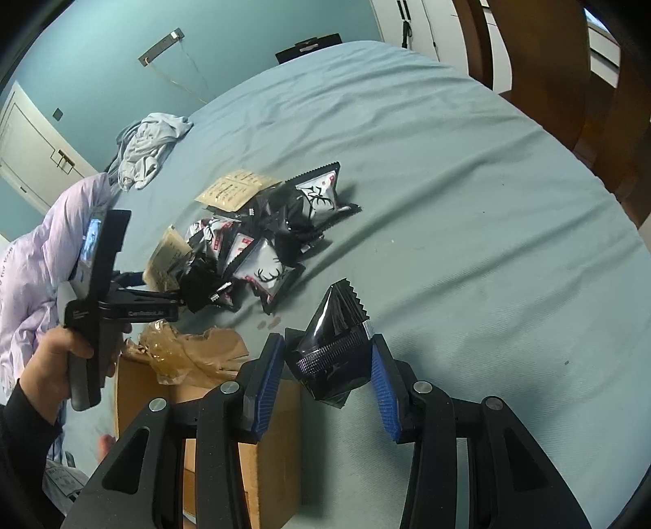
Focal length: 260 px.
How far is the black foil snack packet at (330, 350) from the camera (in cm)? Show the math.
Real size ≈ 4.6 cm
Edges: (299, 381), (367, 316)
Size in the image = √((367 − 299)² + (381 − 316)²) = 94 px
Depth = focal length × real size / size in the image = 260 × 4.6 / 94 = 12.7 cm
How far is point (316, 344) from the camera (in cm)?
12.0
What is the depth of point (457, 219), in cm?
20.5
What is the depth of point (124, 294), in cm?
15.9
